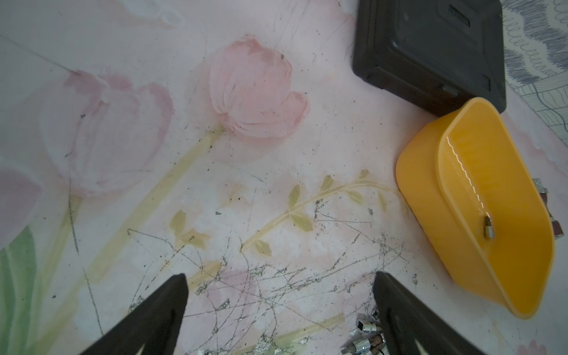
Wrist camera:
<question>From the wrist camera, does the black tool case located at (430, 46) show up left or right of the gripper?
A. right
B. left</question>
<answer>A.</answer>
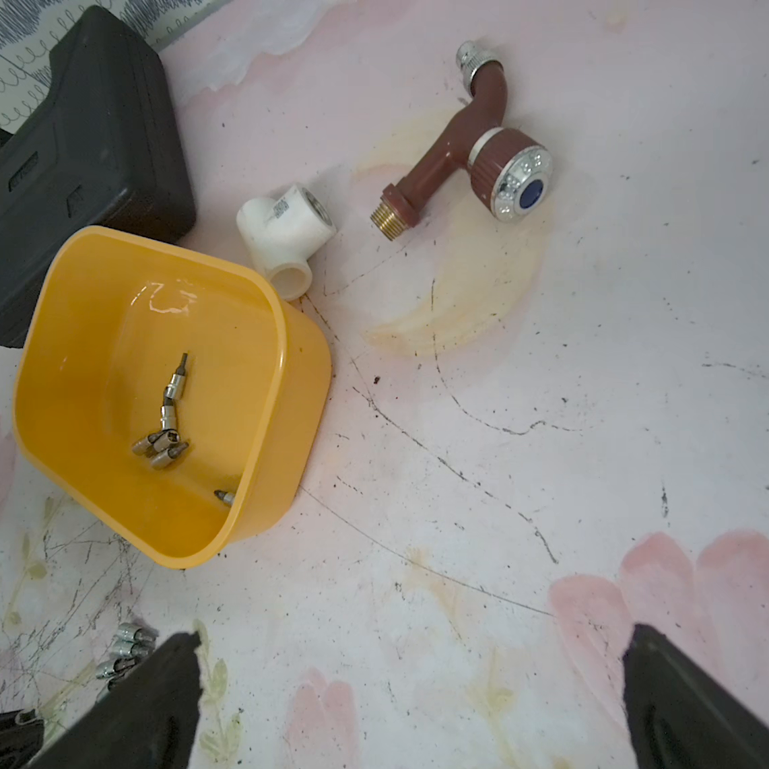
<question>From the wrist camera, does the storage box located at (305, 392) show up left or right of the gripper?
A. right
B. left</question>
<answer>B.</answer>
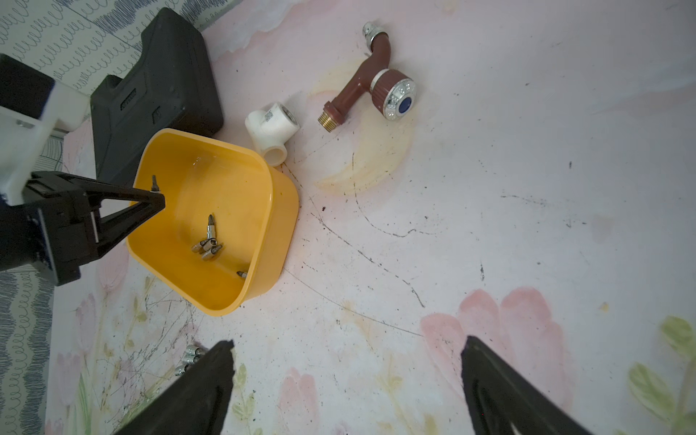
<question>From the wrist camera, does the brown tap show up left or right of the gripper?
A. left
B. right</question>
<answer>B.</answer>
